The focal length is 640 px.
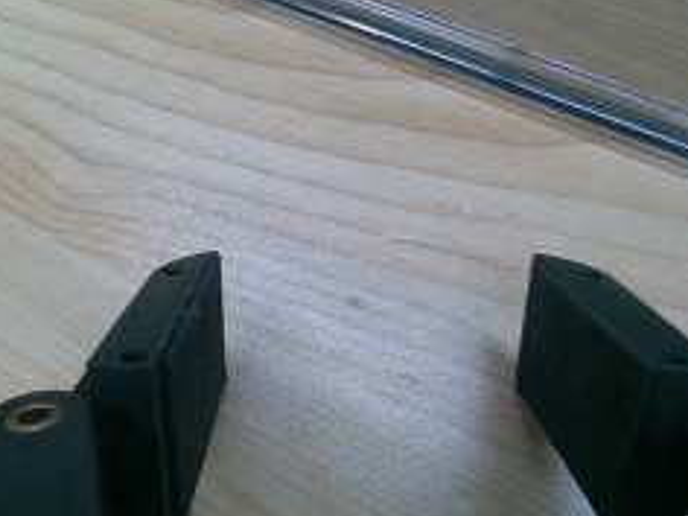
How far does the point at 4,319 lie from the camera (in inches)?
4.34

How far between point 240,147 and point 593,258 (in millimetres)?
73

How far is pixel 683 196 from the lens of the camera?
5.09 inches

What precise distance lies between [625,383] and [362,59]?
10.2 centimetres

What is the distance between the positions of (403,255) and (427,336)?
1.7 cm

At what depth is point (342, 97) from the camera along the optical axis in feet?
0.46

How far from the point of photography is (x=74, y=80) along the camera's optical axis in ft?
0.47

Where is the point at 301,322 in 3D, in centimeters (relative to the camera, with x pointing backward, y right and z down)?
(-11.2, -0.8, 1.1)

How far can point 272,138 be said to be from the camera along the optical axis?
5.28 inches

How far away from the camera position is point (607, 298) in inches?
3.16

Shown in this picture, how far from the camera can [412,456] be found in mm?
100

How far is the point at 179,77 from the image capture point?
143mm

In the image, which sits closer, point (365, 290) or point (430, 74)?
point (365, 290)

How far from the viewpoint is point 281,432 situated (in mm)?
101

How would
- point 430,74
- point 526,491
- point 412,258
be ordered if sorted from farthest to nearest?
point 430,74, point 412,258, point 526,491

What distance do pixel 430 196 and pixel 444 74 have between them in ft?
0.12

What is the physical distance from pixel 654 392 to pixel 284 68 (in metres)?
0.11

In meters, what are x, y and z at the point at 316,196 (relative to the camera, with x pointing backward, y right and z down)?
(-0.126, -0.006, -0.012)

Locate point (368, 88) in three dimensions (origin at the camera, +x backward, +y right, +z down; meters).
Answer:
(-0.143, 0.005, -0.038)

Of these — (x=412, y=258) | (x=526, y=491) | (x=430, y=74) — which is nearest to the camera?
(x=526, y=491)

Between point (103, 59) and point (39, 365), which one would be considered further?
point (103, 59)

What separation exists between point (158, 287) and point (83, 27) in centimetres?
10.0

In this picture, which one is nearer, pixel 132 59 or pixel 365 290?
pixel 365 290
